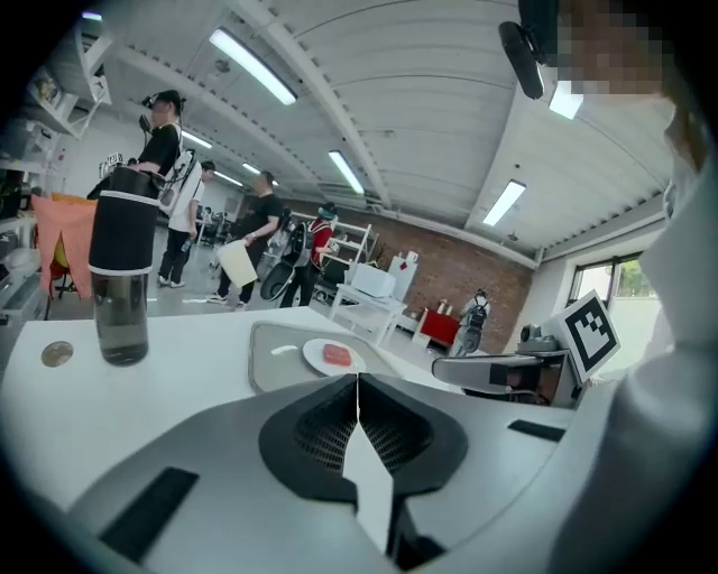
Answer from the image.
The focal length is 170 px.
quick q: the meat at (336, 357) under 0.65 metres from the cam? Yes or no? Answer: yes
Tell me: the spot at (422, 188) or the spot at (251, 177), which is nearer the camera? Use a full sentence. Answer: Checking the spot at (422, 188) against the spot at (251, 177), the one with less depth is the spot at (422, 188).
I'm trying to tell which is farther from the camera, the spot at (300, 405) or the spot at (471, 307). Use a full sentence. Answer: Of the spot at (300, 405) and the spot at (471, 307), the camera is farther from the spot at (471, 307).
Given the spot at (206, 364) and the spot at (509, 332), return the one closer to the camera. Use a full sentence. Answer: Between the spot at (206, 364) and the spot at (509, 332), the one that comes first in depth is the spot at (206, 364).
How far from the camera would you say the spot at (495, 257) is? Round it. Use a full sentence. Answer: The distance from the camera to the spot at (495, 257) is 3.1 metres.
